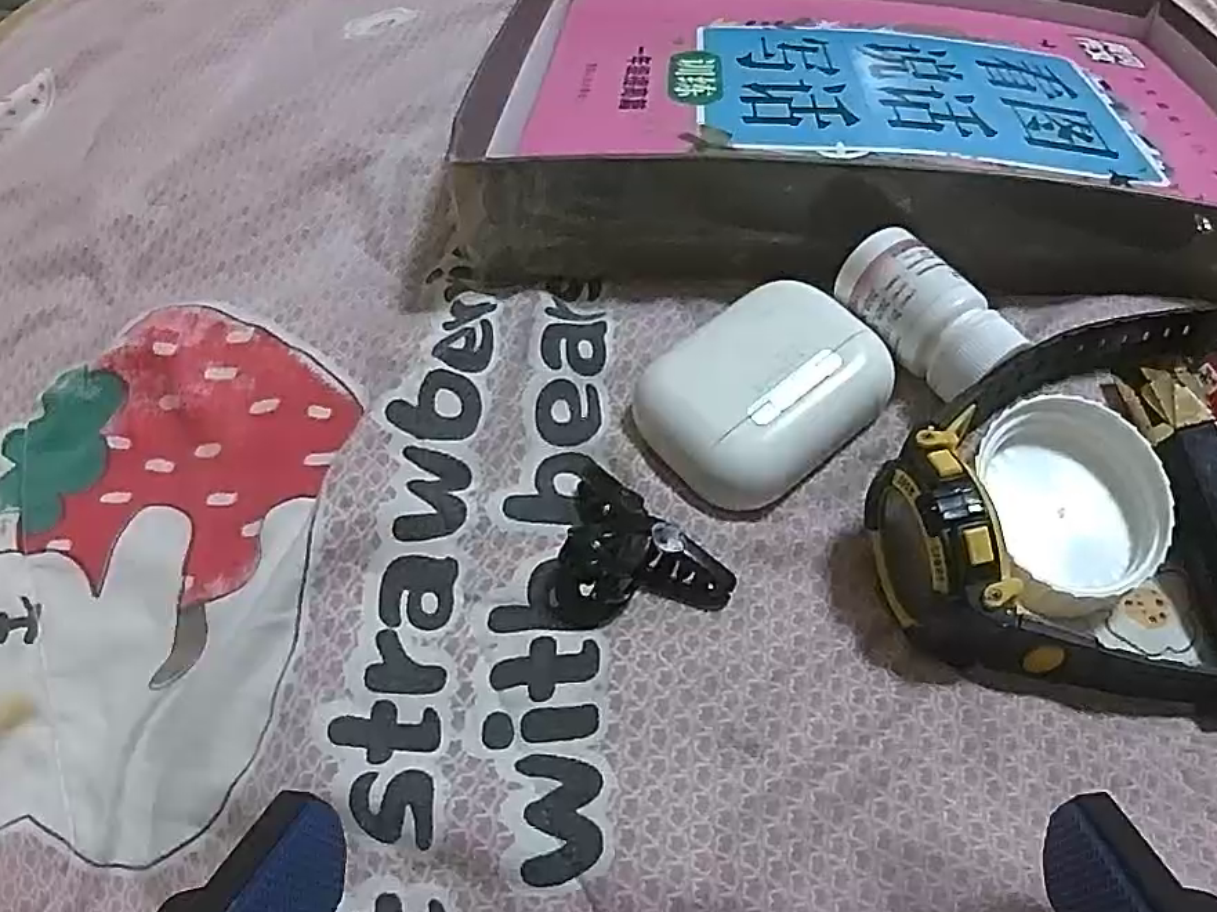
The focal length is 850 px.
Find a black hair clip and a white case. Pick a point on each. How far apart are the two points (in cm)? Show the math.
Black hair clip: at (622, 553), depth ≈ 17.6 cm
White case: at (783, 379), depth ≈ 18.7 cm
Gap in the image plane ≈ 5.2 cm
Depth gap = 18.7 - 17.6 = 1.1 cm
Distance = sqrt(gap in the image plane^2 + depth gap^2) = sqrt(5.2^2 + 1.1^2) = 5.3 cm
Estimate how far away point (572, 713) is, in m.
0.160
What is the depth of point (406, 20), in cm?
31.3
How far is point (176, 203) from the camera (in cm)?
24.0
